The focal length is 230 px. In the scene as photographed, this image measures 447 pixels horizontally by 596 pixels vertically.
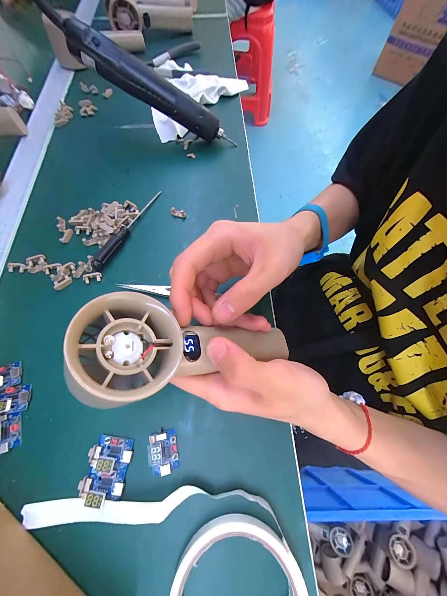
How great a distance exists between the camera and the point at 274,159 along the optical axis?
125.8 cm

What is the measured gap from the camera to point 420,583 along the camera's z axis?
55.5 cm

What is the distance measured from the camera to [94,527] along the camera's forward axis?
172 millimetres

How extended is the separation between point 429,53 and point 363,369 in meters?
2.128

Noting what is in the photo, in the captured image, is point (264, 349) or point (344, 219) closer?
point (264, 349)

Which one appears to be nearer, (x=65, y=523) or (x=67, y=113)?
(x=65, y=523)

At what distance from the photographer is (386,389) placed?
11.74 inches

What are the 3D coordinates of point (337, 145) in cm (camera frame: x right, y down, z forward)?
(75.0, -100.6, 150.1)

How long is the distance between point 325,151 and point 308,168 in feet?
0.679

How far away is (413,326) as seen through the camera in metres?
0.235

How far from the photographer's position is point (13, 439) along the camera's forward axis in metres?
0.193

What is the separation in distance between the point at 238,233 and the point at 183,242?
0.127 metres

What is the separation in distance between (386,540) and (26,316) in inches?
35.57

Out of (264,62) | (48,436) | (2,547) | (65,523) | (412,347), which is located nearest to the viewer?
(2,547)

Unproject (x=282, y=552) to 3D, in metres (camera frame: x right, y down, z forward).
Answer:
(0.042, 0.179, 0.160)

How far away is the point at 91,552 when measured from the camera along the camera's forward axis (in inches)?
6.65

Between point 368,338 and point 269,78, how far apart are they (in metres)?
1.643

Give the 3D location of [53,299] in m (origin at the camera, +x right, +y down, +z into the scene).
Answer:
(-0.185, 0.002, 0.248)

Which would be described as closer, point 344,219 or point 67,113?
point 344,219

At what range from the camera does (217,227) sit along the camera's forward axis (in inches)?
6.77

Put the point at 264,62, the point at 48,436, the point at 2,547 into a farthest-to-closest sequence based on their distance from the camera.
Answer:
1. the point at 264,62
2. the point at 48,436
3. the point at 2,547

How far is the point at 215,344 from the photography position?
0.149m

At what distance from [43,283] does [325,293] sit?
38.1cm
